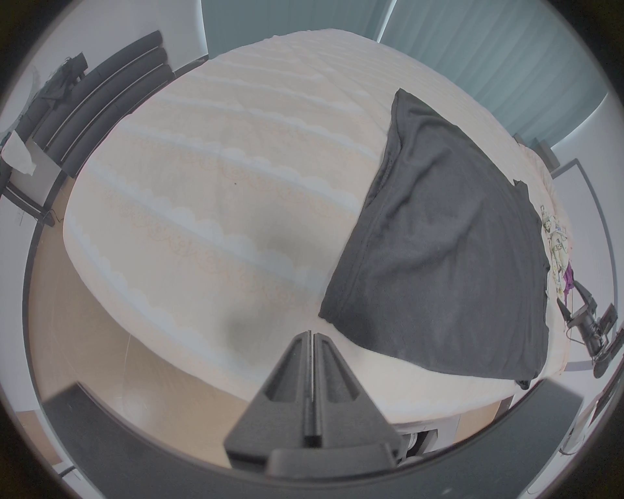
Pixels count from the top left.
From this vantage point, how far off is the point at <332, 186>?
A: 5.8 in
B: 26.4 in
C: 12.3 in
A
Tell me the distance between the point at <363, 247> and the point at <274, 243>.
A: 2.7 in
B: 4.9 in
A
In this picture, how far from the camera is the point at <191, 318>?
A: 2.2 in
B: 0.7 in
C: 3.8 in
D: 1.3 in
C
Is the point at <397, 368> out past 9 in from the camera?
A: No
B: Yes
A
Checking: how far is the point at <379, 282> from my camera right now?
A: 2.6 in
B: 1.4 in
C: 0.8 in
D: 4.8 in
D
Give the depth of the point at <363, 247> relative to the camera.
A: 9.5 in
B: 5.0 in
B
